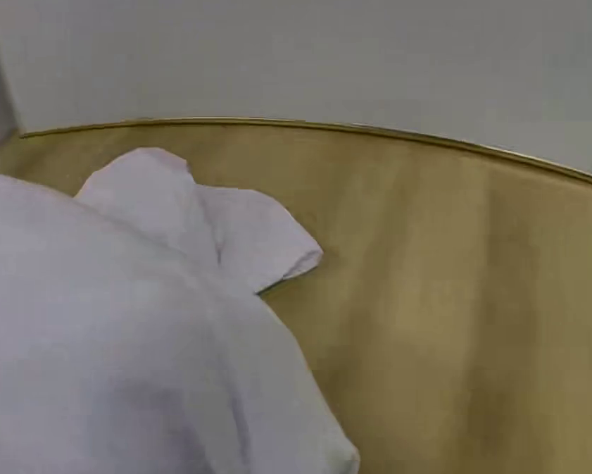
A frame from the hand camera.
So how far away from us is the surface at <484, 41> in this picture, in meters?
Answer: 0.251 meters
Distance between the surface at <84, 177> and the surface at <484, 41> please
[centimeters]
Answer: 34.3 centimeters
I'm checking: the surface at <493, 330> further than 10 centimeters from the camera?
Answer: yes
